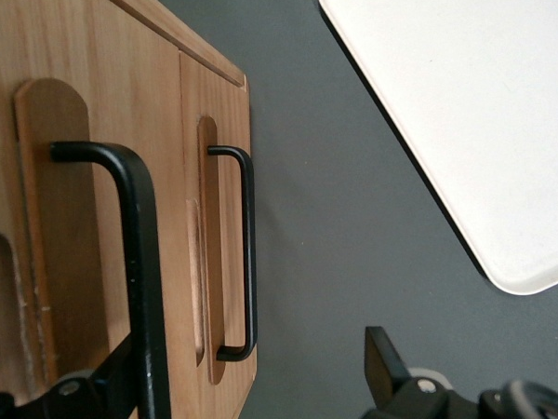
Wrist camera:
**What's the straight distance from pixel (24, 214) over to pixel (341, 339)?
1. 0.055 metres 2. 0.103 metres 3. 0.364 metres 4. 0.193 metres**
3

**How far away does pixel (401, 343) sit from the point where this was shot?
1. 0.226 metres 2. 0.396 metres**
2

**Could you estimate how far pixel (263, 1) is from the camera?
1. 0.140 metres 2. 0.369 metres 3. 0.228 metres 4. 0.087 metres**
2

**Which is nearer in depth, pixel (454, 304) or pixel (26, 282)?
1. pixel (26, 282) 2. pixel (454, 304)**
1

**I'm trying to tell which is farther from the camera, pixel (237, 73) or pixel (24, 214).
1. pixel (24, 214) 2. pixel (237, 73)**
2

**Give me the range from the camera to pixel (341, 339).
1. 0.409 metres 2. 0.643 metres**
1

